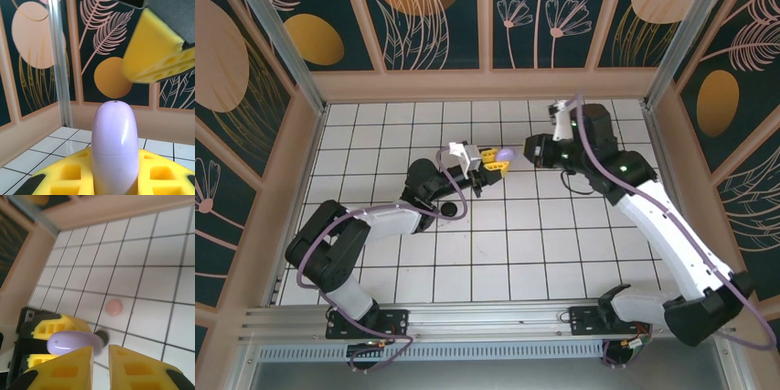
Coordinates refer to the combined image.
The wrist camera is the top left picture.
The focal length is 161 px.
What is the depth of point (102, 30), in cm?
65.2
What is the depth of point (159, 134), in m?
0.686
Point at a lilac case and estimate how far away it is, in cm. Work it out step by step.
Pixel: (115, 146)
Edge pixels: (91, 147), (138, 147)
Apparent size = 138 − 91 = 47 px
Physical size ≈ 1.9 cm
Distance = focal length × physical size / apparent size = 161 × 1.9 / 47 = 6.5 cm
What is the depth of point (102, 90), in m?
0.725
